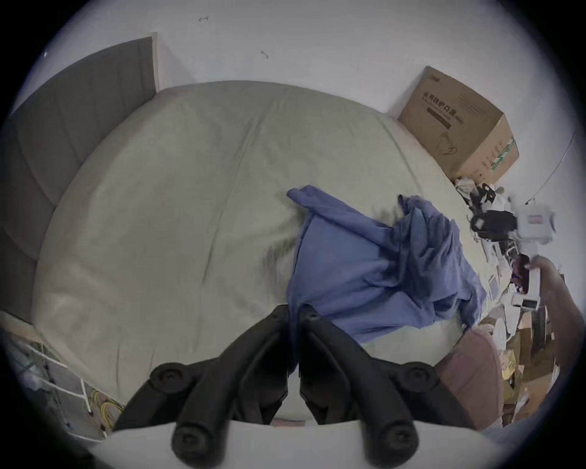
In this image, the depth of the point at x=148, y=190 is roughly 233 mm.
Measured from the camera, the point at x=162, y=162 is 268 mm away.
The point at x=341, y=151 sits 398 mm from the camera.
The distance of the point at x=230, y=307 from the point at x=148, y=190 is about 252 mm.
Between the point at x=205, y=230 and the point at x=230, y=307, the nearer to the camera turns out to be the point at x=230, y=307.
Comparing the point at x=341, y=338 and the point at x=265, y=247, the smaller distance from the camera belongs to the point at x=341, y=338.
Straight-line distance, the point at x=205, y=230 to the point at x=341, y=338: 217 mm.
